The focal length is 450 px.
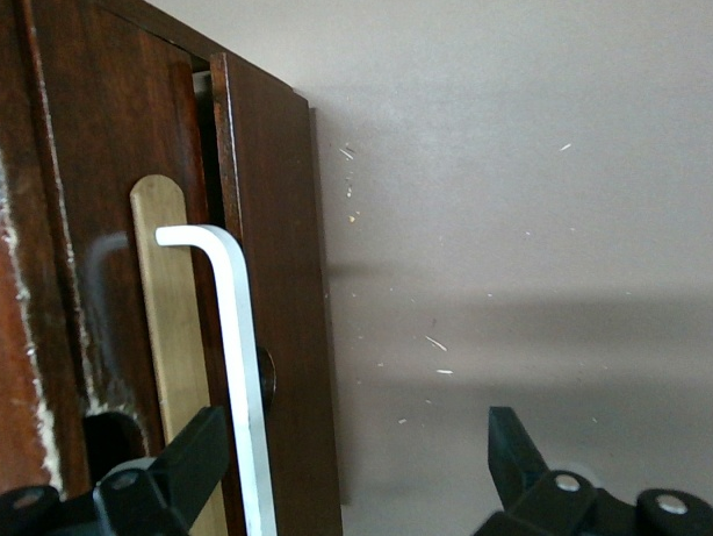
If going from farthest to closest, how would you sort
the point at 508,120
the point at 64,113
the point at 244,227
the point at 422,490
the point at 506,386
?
the point at 422,490
the point at 506,386
the point at 508,120
the point at 244,227
the point at 64,113

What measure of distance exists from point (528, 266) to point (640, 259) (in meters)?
0.06

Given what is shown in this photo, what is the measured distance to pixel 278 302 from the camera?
0.25 metres

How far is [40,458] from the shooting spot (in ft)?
0.46

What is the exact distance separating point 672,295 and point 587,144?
0.343 ft

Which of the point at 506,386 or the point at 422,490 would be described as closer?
the point at 506,386

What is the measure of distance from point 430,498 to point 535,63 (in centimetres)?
30.7

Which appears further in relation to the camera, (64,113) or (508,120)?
(508,120)

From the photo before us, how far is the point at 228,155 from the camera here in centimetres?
20.6

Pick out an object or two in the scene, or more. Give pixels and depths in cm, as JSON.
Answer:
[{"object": "handle", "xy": [235, 338], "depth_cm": 17.8}]

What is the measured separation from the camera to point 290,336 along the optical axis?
0.26 metres

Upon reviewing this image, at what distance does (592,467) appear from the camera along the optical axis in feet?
0.97

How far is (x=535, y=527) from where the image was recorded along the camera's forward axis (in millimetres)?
84

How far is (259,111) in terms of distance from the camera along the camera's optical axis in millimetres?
232

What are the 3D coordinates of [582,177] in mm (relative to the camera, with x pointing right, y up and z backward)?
(138, 55, -274)

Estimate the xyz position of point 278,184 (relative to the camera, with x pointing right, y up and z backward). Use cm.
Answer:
(-4.4, 4.7, -25.2)

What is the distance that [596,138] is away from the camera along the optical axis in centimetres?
26.9

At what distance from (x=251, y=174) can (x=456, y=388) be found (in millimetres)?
202
